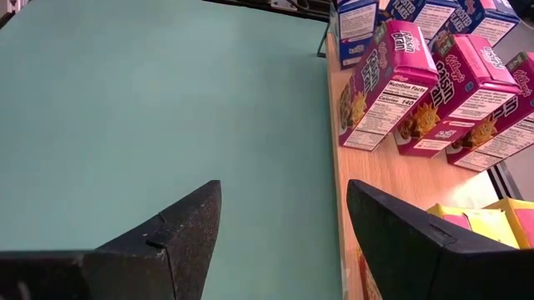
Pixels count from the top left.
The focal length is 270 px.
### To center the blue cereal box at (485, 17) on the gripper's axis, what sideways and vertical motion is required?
right 242 mm; up 87 mm

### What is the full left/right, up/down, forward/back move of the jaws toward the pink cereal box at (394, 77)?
right 99 mm; up 30 mm; forward 143 mm

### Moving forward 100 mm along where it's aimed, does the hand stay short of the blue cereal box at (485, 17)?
yes

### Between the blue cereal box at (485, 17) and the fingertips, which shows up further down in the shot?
the fingertips

